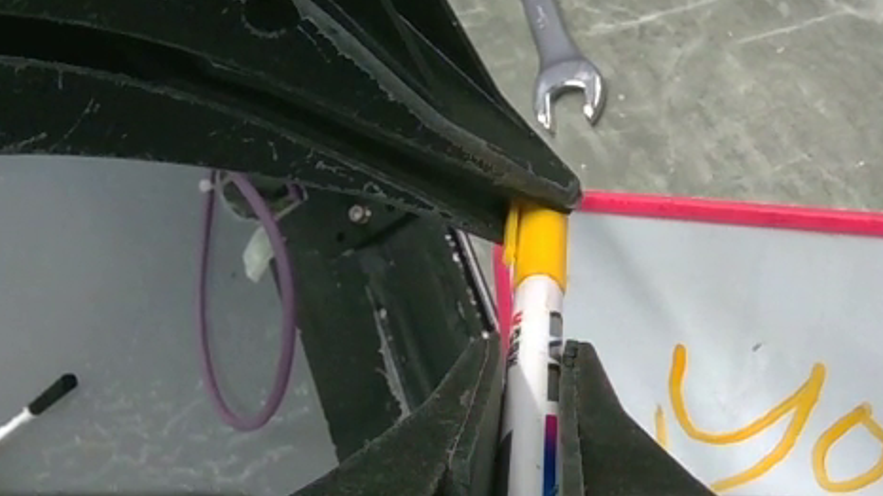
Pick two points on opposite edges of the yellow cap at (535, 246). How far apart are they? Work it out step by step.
Physical size ~ 1.3 cm
Edges: (504, 245), (565, 247)
Size in the image = sqrt((565 - 504)**2 + (247 - 245)**2) = 61 px
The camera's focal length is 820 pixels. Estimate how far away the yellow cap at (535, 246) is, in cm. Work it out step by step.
Depth = focal length * physical size / size in the image = 820 * 1.3 / 61 = 17.5 cm
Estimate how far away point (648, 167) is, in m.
0.452
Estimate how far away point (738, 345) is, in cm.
25.1
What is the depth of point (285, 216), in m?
0.535
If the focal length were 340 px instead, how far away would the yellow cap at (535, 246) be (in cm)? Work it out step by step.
Depth = focal length * physical size / size in the image = 340 * 1.3 / 61 = 7.2 cm
